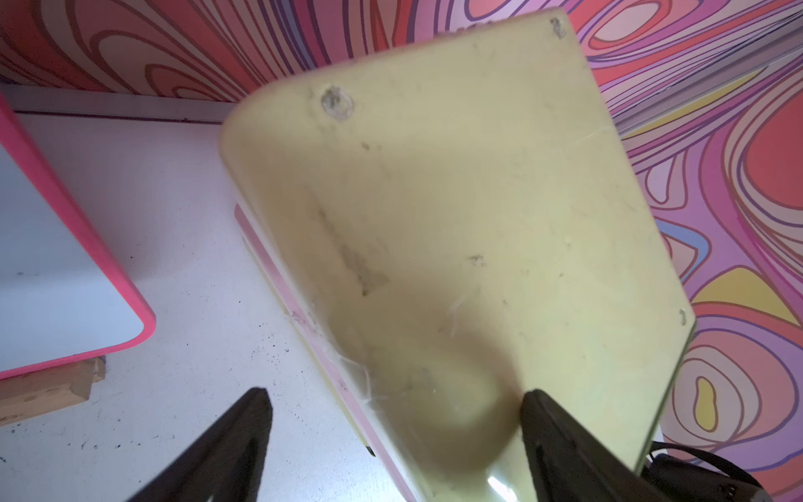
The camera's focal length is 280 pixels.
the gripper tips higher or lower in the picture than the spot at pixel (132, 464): higher
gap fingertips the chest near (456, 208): 6.6 centimetres
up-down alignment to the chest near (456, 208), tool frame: up by 5.5 centimetres
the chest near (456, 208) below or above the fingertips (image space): above
